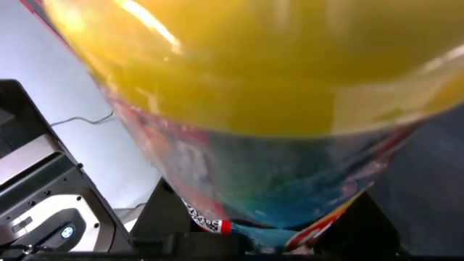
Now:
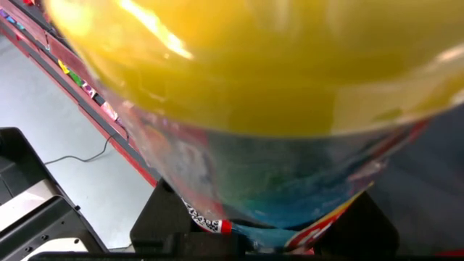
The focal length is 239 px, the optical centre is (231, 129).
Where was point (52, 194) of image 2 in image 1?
[53, 150]
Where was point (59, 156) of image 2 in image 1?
[67, 117]
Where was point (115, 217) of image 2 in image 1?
[122, 180]
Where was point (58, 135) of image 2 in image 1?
[65, 96]
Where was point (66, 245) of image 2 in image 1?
[69, 201]
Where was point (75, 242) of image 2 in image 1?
[78, 199]
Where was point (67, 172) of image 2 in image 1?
[75, 132]
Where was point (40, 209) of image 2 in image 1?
[41, 165]
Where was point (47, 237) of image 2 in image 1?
[49, 192]
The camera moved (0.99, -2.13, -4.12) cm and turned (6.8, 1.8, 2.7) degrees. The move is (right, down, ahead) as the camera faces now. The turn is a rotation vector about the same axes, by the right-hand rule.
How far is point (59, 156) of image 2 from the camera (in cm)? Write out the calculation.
Same point in image 1: (67, 117)
Lens distortion: small
Corrected for the turn = (67, 117) rotated by (-6.8, -1.8, -2.7) degrees = (55, 154)
Parallax in x = 55 - 59 = -4 px, too small to triangulate
Estimated depth ≈ 141.1 cm
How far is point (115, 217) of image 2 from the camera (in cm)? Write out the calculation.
Same point in image 1: (122, 180)
Lens distortion: small
Corrected for the turn = (122, 180) rotated by (-6.8, -1.8, -2.7) degrees = (112, 217)
Parallax in x = 112 - 115 = -3 px, too small to triangulate
Estimated depth ≈ 122.6 cm
